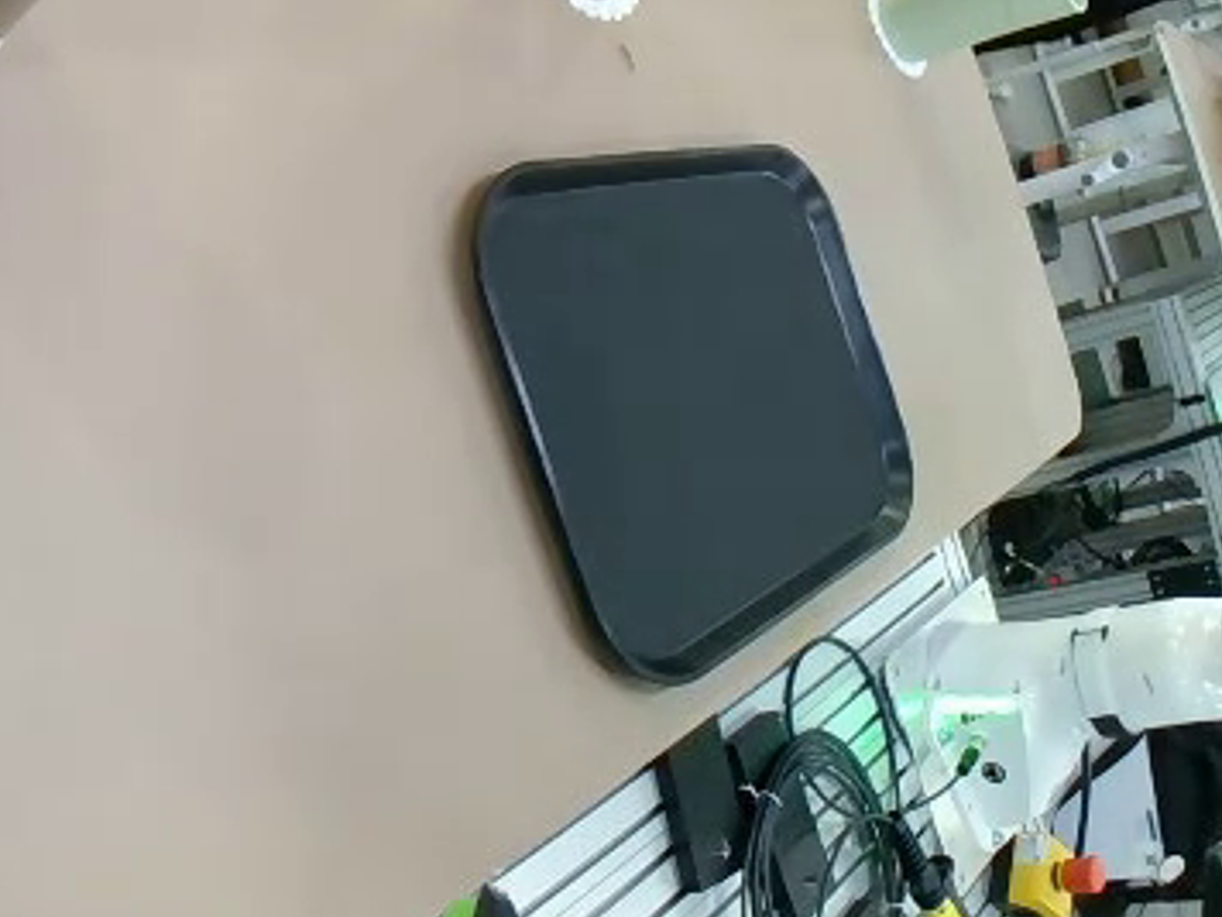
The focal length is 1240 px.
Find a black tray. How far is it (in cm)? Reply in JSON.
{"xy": [671, 293], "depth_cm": 66.6}
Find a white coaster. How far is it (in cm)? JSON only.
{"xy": [609, 8], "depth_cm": 67.2}
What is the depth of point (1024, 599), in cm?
273.9
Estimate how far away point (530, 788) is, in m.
0.525
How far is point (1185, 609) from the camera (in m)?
1.032
